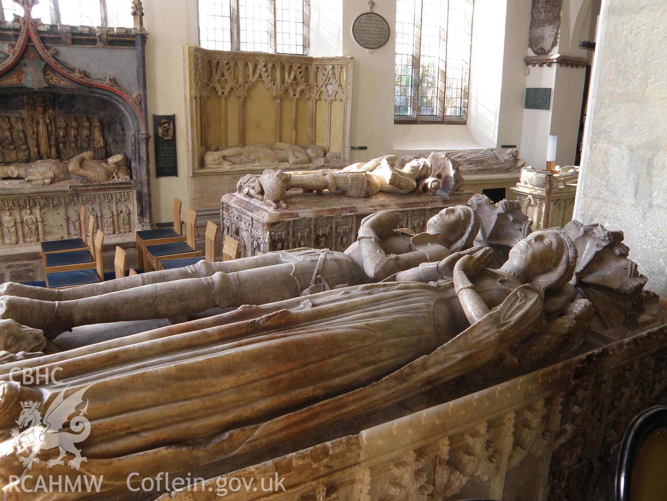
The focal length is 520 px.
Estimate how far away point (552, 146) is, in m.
4.88
